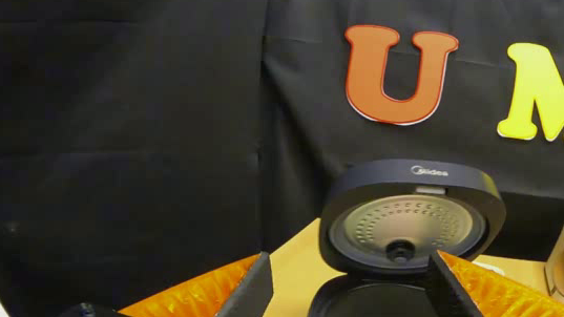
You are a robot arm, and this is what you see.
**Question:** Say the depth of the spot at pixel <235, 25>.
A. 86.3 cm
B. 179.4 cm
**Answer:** A

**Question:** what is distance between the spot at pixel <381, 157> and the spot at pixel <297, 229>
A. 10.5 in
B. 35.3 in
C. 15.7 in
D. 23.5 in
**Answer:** C

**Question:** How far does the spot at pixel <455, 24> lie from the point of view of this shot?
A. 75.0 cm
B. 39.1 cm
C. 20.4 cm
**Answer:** A

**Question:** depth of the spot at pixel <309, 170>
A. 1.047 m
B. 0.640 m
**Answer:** A

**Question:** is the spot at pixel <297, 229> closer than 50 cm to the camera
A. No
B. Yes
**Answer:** A

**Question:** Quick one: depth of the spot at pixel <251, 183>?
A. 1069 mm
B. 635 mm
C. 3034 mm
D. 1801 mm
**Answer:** A

